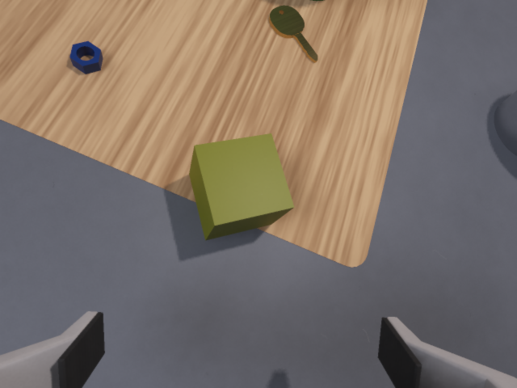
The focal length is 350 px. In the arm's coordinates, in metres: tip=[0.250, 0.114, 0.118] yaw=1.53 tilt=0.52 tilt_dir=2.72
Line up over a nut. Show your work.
Nut: at (86, 51)
Spot straight below the gripper: (219, 325)
Offset right in the picture ~ -0.093 m
Offset up in the picture ~ 0.159 m
Picture right, in the arm's axes = (cos(yaw), sin(yaw)) = (cos(1.53), sin(1.53)) = (0.041, 0.999)
Picture up, in the arm's axes = (-sin(yaw), cos(yaw)) = (-0.999, 0.041)
Move = offset right * picture right + offset up * picture up = -0.093 * (0.041, 0.999) + 0.159 * (-0.999, 0.041) = (-0.163, -0.086) m
Goal = tip + move = (0.250, 0.114) + (-0.163, -0.086) = (0.087, 0.028) m
Length of the move = sqrt((-0.163)**2 + (-0.086)**2) = 0.184 m
Lined up to begin with (within 0.02 m)? 0.184 >= 0.02, so no
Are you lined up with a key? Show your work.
Key: at (291, 27)
Spot straight below the gripper: (219, 325)
Offset right in the picture ~ 0.042 m
Offset up in the picture ~ 0.212 m
Picture right, in the arm's axes = (cos(yaw), sin(yaw)) = (cos(1.53), sin(1.53)) = (0.041, 0.999)
Picture up, in the arm's axes = (-sin(yaw), cos(yaw)) = (-0.999, 0.041)
Move = offset right * picture right + offset up * picture up = 0.042 * (0.041, 0.999) + 0.212 * (-0.999, 0.041) = (-0.210, 0.051) m
Goal = tip + move = (0.250, 0.114) + (-0.210, 0.051) = (0.040, 0.165) m
Length of the move = sqrt((-0.210)**2 + 0.051**2) = 0.216 m
Lined up (within 0.02 m)? 0.216 >= 0.02, so no
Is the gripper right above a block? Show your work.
Block: at (238, 185)
Spot straight below the gripper: (219, 325)
Offset right in the picture ~ -0.001 m
Offset up in the picture ~ 0.068 m
Picture right, in the arm's axes = (cos(yaw), sin(yaw)) = (cos(1.53), sin(1.53)) = (0.041, 0.999)
Picture up, in the arm's axes = (-sin(yaw), cos(yaw)) = (-0.999, 0.041)
Move = offset right * picture right + offset up * picture up = -0.001 * (0.041, 0.999) + 0.068 * (-0.999, 0.041) = (-0.068, 0.002) m
Goal = tip + move = (0.250, 0.114) + (-0.068, 0.002) = (0.182, 0.116) m
Length of the move = sqrt((-0.068)**2 + 0.002**2) = 0.068 m
Lined up (within 0.02 m)? 0.068 >= 0.02, so no
